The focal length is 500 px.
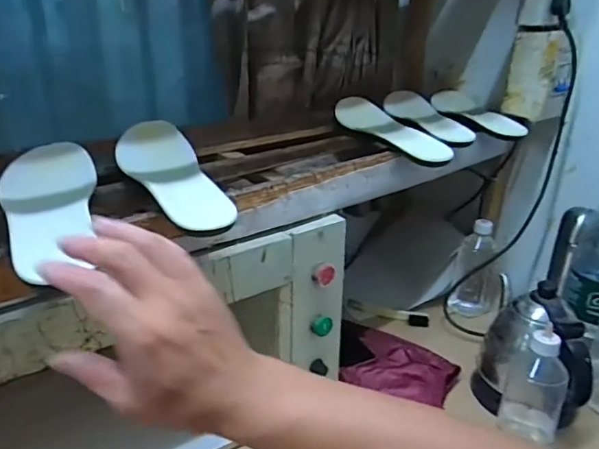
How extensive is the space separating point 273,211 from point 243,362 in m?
0.284

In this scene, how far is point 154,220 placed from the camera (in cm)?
49.0

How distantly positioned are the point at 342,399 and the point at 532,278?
2.466 feet

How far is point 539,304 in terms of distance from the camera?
26.71 inches

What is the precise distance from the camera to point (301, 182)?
0.607m

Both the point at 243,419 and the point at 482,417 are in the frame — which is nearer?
the point at 243,419

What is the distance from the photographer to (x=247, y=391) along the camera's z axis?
31.2cm

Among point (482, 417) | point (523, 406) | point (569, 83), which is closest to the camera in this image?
point (523, 406)

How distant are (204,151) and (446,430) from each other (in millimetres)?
515

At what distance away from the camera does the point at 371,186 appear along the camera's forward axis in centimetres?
68.5

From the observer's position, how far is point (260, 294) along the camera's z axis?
1.946ft

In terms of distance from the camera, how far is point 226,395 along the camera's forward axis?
305 mm

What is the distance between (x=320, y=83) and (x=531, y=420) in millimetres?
623

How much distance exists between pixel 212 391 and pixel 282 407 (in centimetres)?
4.6

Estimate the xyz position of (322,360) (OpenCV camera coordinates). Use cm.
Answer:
(3.2, 18.7, 68.5)

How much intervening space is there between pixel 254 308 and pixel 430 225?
1.817 ft

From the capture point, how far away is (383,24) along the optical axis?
3.108ft

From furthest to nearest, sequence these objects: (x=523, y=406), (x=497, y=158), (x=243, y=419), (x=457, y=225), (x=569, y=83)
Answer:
(x=457, y=225)
(x=497, y=158)
(x=569, y=83)
(x=523, y=406)
(x=243, y=419)

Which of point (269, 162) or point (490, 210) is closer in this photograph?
point (269, 162)

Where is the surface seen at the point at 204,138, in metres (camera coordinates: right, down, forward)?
(-0.139, -0.126, 0.728)

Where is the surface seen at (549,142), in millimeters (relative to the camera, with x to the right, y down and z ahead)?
(414, -135, 836)

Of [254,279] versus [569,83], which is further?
[569,83]

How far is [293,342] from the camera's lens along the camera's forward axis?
0.646 metres
